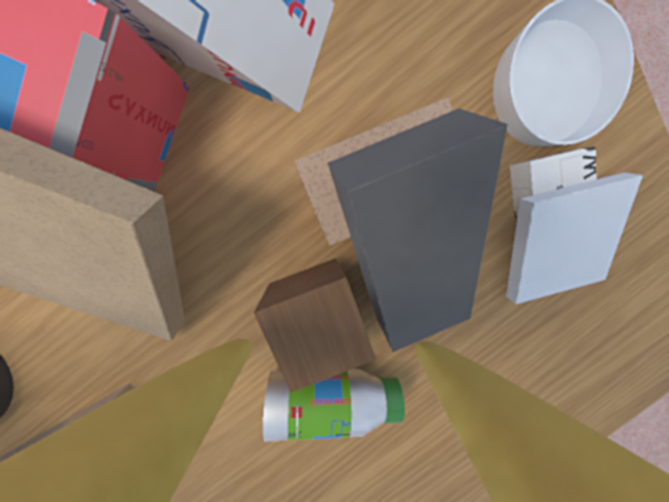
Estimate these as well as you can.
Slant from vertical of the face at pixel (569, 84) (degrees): 90
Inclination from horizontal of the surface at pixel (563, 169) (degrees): 0
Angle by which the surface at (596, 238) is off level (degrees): 16
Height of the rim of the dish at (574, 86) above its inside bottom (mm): 15
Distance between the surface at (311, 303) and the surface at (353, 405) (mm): 83
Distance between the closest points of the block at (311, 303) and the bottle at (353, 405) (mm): 12
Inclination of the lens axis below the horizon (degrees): 78
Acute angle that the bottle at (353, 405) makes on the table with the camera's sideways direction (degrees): 2
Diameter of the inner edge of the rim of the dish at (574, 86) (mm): 83
